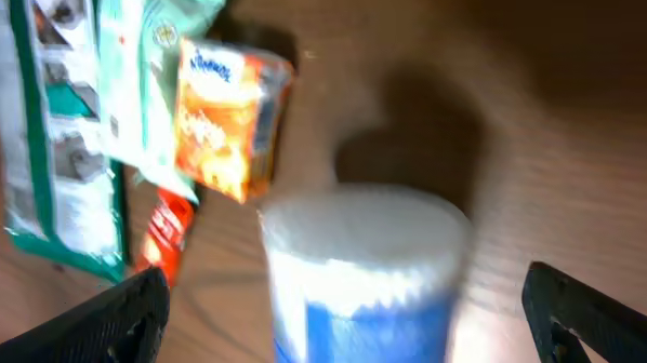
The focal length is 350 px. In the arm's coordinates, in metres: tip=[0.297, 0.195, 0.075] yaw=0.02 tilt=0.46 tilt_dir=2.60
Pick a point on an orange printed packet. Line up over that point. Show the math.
Orange printed packet: pixel (236, 79)
Where the gripper would land: (409, 208)
Offset right in the picture ≈ -0.078 m
Offset up in the picture ≈ 0.062 m
Picture right, in the arm's axes = (cos(yaw), sin(yaw)) = (cos(0.02), sin(0.02)) = (1.000, 0.020)
Picture up, in the arm's axes = (-sin(yaw), cos(yaw)) = (-0.020, 1.000)
Move = offset right · picture right + offset up · picture up = -0.078 · (1.000, 0.020) + 0.062 · (-0.020, 1.000) = (-0.079, 0.060) m
Goal = tip + move = (0.297, 0.195) + (-0.079, 0.060) = (0.218, 0.255) m
Distance to move = √((-0.079)² + 0.060²) = 0.099 m
Lined up before moving (within 0.02 m)? 0.099 ≥ 0.02, so no
